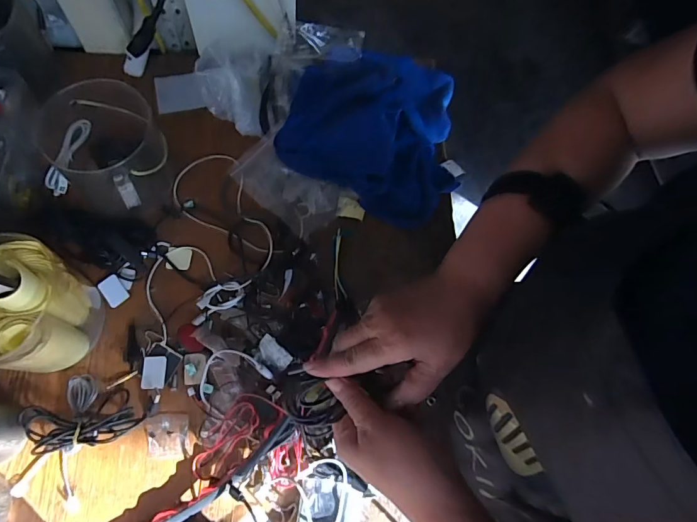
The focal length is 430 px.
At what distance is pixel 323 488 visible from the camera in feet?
1.515

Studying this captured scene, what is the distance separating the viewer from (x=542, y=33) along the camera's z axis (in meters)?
1.664

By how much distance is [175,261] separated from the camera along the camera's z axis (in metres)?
0.527

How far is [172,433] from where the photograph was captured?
1.524 ft

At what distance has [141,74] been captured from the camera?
2.012ft

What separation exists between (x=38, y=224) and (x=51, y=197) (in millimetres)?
80

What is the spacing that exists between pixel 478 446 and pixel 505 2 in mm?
1834

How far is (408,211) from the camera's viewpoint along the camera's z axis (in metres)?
0.586

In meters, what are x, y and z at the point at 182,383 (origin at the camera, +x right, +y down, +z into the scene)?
(-0.195, 0.144, 0.485)

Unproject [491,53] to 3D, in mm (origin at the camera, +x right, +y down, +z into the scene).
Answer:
(534, -790, 1688)

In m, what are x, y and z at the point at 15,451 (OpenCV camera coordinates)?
(-0.359, 0.206, 0.431)

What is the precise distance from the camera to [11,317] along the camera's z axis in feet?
1.321

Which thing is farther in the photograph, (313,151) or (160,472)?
(313,151)

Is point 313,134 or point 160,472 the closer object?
point 160,472

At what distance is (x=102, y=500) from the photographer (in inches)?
17.10

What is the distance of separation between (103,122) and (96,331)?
0.281 meters

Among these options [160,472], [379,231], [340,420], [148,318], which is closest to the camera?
[340,420]

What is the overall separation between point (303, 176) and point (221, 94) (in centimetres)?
15.3

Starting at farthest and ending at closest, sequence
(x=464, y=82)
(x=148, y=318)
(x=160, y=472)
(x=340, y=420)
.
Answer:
(x=464, y=82), (x=148, y=318), (x=160, y=472), (x=340, y=420)

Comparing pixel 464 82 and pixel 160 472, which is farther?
pixel 464 82

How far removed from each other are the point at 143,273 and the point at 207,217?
107mm

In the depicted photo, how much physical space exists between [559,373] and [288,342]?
35.7 centimetres

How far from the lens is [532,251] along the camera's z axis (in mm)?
327
